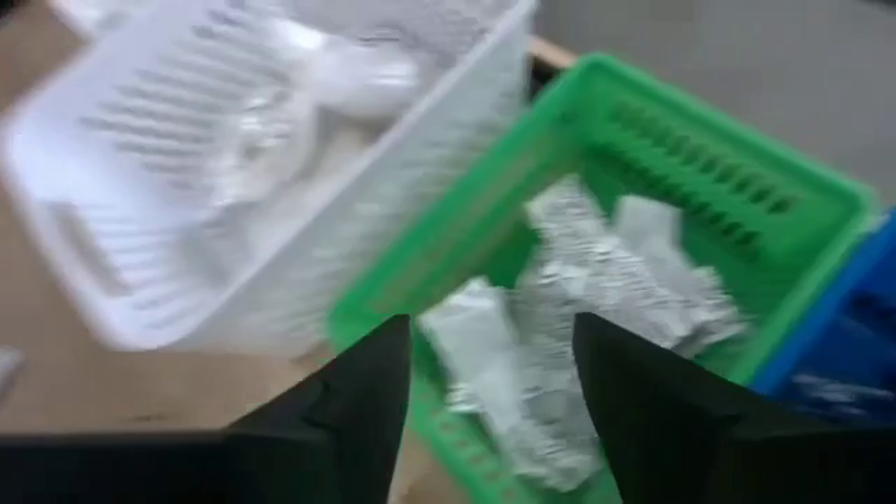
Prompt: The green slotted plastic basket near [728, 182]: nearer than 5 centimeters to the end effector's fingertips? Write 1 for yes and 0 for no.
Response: 0

